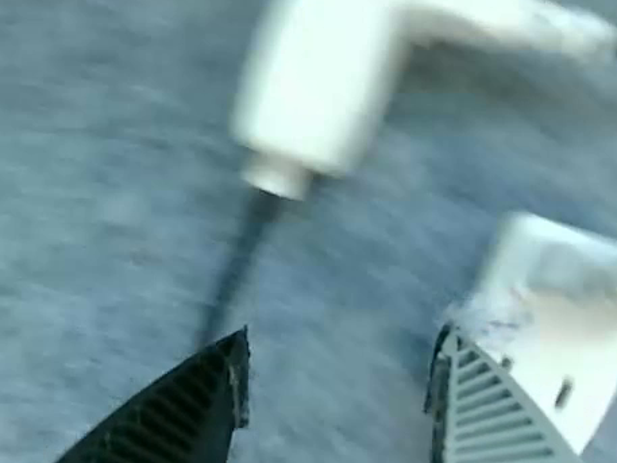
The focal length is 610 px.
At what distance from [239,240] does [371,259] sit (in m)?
0.03

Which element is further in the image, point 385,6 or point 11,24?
point 11,24

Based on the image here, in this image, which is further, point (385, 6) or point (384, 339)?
point (384, 339)

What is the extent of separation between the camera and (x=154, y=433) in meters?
0.10

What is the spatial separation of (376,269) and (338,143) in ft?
0.10

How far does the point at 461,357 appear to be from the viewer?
0.384 feet

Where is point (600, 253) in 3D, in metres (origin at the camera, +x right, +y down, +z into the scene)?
(0.057, 0.004, 0.123)

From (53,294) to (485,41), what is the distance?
0.12 metres

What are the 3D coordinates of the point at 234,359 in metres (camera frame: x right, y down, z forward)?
(-0.015, 0.025, 0.119)

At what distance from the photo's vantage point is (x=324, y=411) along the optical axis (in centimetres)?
14.5

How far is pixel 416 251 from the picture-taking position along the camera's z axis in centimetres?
13.8

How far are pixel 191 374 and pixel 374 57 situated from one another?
0.228ft

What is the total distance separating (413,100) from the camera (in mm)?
137

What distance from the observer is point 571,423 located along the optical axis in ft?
0.41

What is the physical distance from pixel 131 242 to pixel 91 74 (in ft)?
0.14

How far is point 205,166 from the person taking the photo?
146mm

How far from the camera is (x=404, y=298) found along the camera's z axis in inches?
5.48

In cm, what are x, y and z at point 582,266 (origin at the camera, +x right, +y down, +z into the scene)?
(5.4, 0.7, 12.4)

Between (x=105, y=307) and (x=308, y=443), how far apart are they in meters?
0.06

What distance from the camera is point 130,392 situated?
15.4 centimetres
